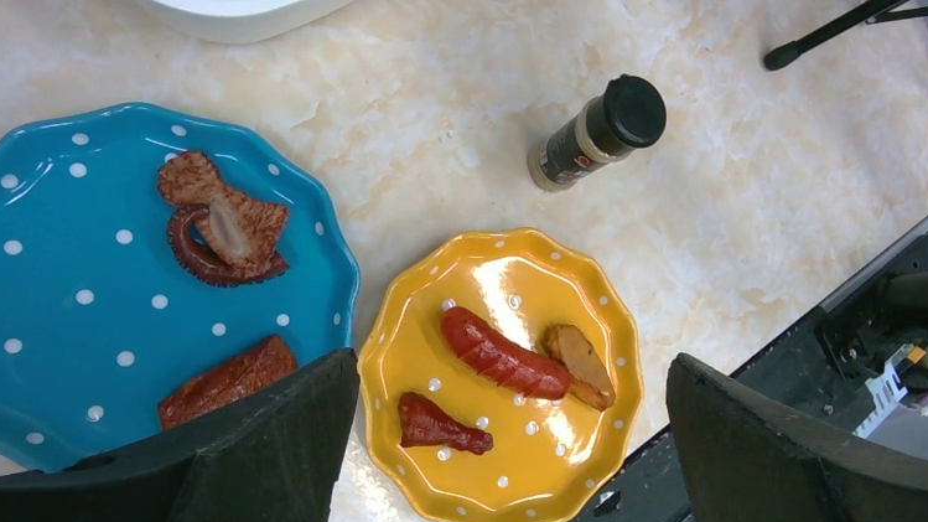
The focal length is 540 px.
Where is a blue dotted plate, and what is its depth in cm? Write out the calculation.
Position in the image: (102, 325)
Edges: (78, 116), (177, 386)
Apparent span = √((177 - 78)² + (386 - 116)²) = 288 px
Physical span ≈ 14.5 cm
Depth = focal length × physical span / apparent span = 540 × 14.5 / 288 = 27.2 cm
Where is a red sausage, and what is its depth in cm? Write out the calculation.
Position in the image: (532, 375)
Edges: (441, 323), (564, 394)
Apparent span = √((564 - 441)² + (394 - 323)²) = 142 px
Physical span ≈ 9.1 cm
Depth = focal length × physical span / apparent span = 540 × 9.1 / 142 = 34.6 cm
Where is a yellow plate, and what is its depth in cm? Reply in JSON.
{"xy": [525, 282], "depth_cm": 36.7}
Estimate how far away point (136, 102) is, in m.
0.276
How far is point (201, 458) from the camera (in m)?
0.076
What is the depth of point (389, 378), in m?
0.327
